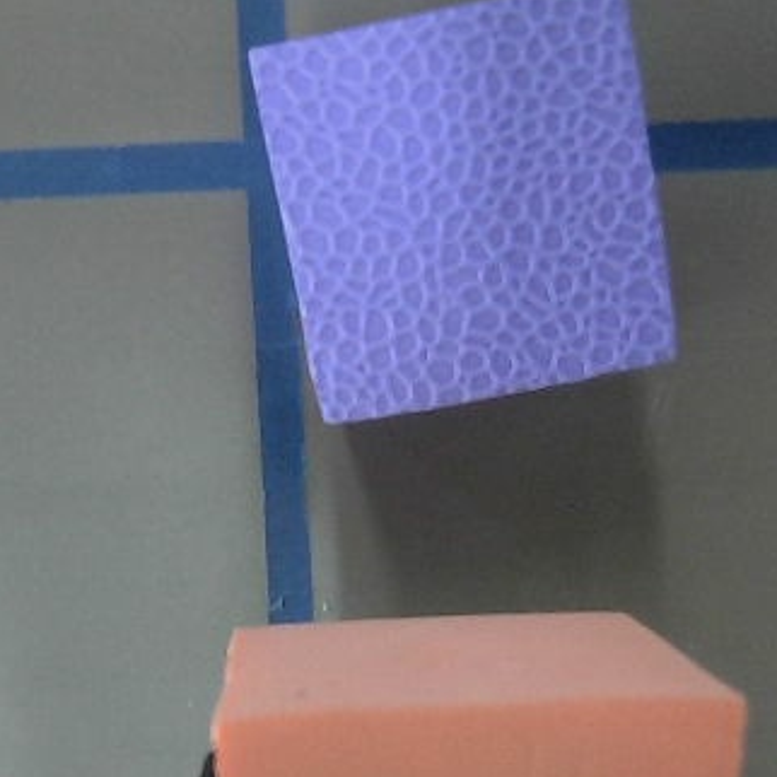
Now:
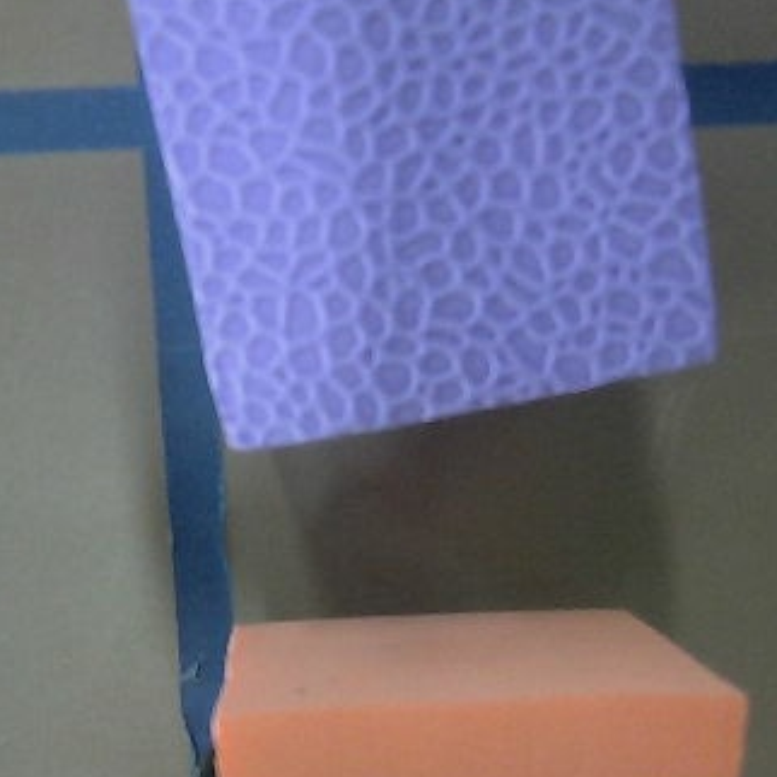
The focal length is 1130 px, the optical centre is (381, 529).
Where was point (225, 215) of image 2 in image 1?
[323, 254]
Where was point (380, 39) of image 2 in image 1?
[434, 131]
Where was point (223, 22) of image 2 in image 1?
[323, 119]
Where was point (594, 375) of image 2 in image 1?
[587, 370]
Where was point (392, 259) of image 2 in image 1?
[441, 286]
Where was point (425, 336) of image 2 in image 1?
[465, 341]
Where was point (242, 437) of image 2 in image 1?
[333, 414]
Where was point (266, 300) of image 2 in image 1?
[351, 315]
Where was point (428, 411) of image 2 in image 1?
[466, 396]
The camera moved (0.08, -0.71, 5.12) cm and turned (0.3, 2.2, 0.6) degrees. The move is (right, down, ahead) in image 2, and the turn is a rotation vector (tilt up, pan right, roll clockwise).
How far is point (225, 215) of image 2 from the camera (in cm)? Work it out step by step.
Match in image 1: (323, 254)
Lens distortion: small
Corrected for the turn = (323, 254) rotated by (-0.3, -2.2, -0.6) degrees = (277, 260)
Disparity in x = 277 - 225 = 52 px
Pixels from centre = 277 - 381 = -104 px
Depth = (focal length * move right - pixels from centre * move ahead) / disparity = (1130 * 0.08 - (-104) * 5.12) / 52 = (90.4 - (-532.48)) / 52 = 622.88 / 52 = 12.0 cm
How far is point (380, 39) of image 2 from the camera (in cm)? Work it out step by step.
Match in image 1: (434, 131)
Lens distortion: small
Corrected for the turn = (434, 131) rotated by (-0.3, -2.2, -0.6) degrees = (386, 138)
Disparity in y = 138 - 39 = 99 px
Pixels from centre = 138 - 529 = -391 px
Depth = (focal length * move down - pixels from centre * move ahead) / disparity = (1130 * (-0.71) - (-391) * 5.12) / 99 = (-802.3 - (-2001.92)) / 99 = 1199.62 / 99 = 12.1 cm
